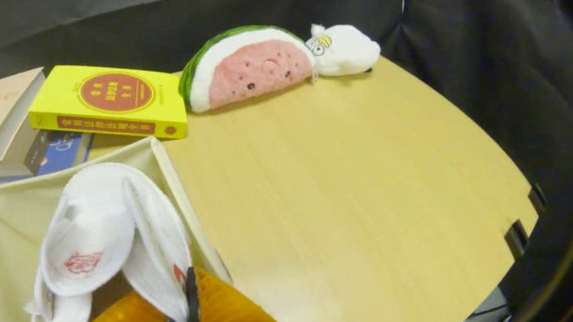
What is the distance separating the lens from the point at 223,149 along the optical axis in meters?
0.43

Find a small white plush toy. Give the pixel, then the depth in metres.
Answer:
[343, 49], 0.581 metres

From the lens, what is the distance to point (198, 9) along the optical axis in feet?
1.90

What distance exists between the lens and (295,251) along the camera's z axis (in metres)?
0.33

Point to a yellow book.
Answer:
[108, 100]

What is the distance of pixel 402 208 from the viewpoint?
1.294 ft

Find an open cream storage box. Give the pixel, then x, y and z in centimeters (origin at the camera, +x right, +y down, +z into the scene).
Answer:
(1, 244), at (-25.9, 10.5, 14.4)

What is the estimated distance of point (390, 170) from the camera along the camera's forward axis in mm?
445

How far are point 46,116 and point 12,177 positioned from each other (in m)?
0.14

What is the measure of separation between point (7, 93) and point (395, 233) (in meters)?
0.72

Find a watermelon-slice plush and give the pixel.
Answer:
[247, 66]

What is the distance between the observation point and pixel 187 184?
369 mm

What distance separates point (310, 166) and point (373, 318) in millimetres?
273

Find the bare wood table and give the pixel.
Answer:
(348,193)

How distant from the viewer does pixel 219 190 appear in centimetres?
37.1

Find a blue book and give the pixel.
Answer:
[61, 152]

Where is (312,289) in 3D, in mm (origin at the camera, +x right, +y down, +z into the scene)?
(43, 172, 295)

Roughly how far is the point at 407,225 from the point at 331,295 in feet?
0.54

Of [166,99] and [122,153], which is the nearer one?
[122,153]

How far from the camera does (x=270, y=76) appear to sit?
49.0cm

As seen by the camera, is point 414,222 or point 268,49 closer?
point 414,222

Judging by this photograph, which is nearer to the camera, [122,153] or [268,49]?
[122,153]

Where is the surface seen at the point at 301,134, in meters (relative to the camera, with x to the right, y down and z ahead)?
(0.026, -0.050, 0.474)
